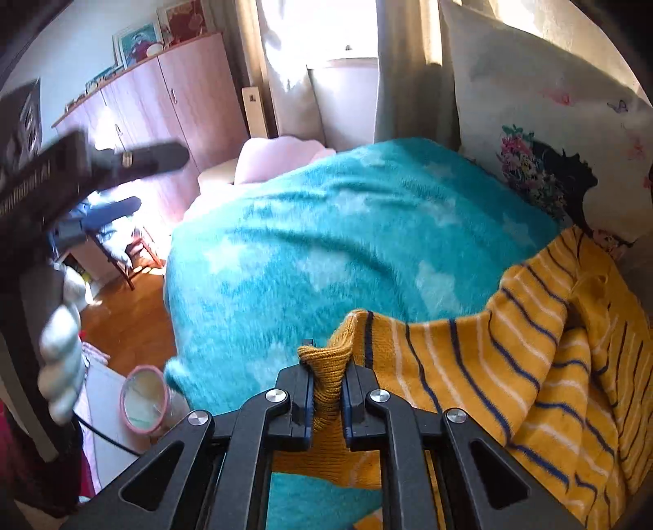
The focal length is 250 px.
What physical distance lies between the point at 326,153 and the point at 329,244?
685 millimetres

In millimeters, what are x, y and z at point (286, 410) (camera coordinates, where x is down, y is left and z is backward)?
(42, 12, -73)

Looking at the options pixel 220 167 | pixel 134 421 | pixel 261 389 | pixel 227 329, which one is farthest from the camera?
pixel 220 167

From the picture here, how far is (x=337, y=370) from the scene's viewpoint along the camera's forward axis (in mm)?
91

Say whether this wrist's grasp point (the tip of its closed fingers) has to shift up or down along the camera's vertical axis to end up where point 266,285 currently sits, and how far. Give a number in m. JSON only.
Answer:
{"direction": "up", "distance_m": 0.032}

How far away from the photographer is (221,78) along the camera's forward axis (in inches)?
40.48

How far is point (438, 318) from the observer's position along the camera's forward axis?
0.582 feet

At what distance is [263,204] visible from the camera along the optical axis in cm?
29.8

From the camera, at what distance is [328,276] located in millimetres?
218

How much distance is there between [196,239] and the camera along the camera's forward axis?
0.28 metres

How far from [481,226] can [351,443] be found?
263 mm

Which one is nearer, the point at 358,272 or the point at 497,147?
the point at 358,272

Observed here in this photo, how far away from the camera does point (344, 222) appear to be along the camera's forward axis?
25.7cm

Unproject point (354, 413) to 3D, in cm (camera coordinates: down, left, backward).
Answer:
(4.3, -1.0, -7.1)

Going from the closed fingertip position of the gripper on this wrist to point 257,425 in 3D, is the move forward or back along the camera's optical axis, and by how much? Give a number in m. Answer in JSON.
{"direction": "back", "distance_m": 0.068}

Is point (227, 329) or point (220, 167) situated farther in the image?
point (220, 167)

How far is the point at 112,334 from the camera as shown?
49.97 inches

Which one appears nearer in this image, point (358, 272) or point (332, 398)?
point (332, 398)

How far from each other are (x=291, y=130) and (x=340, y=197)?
2.748ft

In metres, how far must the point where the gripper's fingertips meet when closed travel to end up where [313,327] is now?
0.06

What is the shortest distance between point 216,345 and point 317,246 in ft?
0.43

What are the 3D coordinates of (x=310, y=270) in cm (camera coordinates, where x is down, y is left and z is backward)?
(-0.9, 1.1, -22.5)

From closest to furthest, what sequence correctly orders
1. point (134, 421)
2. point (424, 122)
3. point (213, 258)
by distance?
point (213, 258) < point (424, 122) < point (134, 421)

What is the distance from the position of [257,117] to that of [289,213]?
1200 mm

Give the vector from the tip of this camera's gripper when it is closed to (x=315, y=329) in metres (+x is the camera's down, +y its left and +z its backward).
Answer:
(0.001, 0.007, -0.059)

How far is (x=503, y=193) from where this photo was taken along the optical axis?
0.27 meters

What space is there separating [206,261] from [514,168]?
43.1 centimetres
